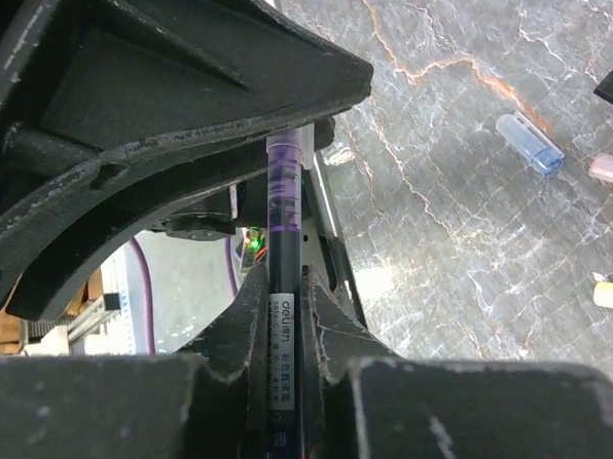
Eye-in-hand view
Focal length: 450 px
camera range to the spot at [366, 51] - 34.8 cm
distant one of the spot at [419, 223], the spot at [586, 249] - The spot at [419, 223]
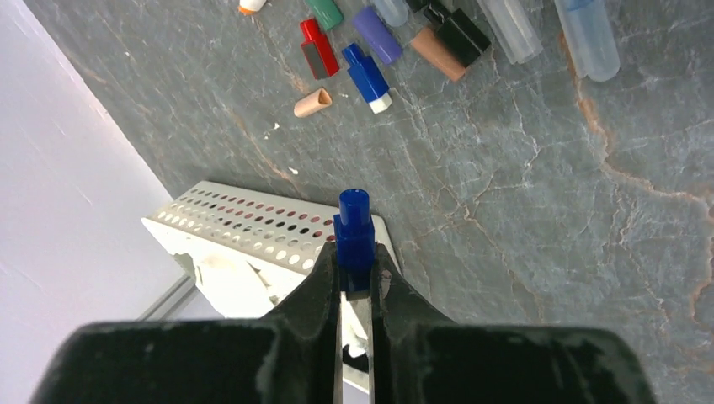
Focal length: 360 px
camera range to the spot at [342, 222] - 11.2 cm
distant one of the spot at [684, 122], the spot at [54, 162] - The spot at [54, 162]
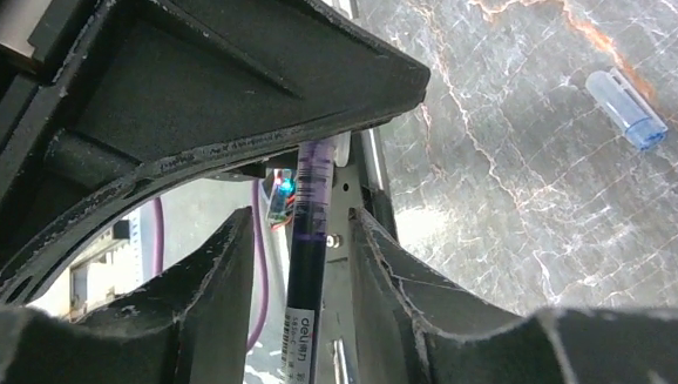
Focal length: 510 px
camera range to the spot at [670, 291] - 23.2 cm
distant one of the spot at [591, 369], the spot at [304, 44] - The spot at [304, 44]
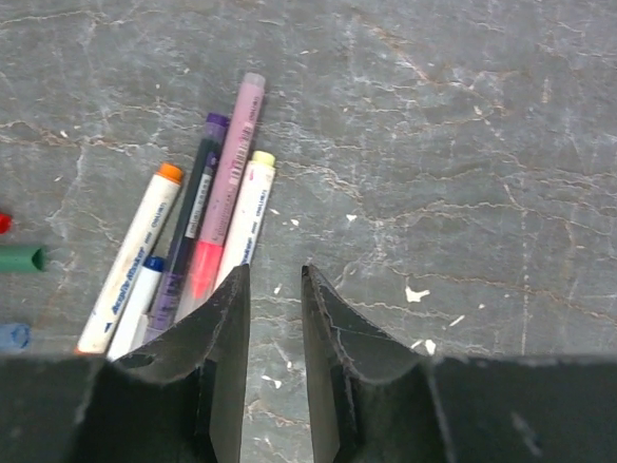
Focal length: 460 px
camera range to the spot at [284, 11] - 21.7 cm
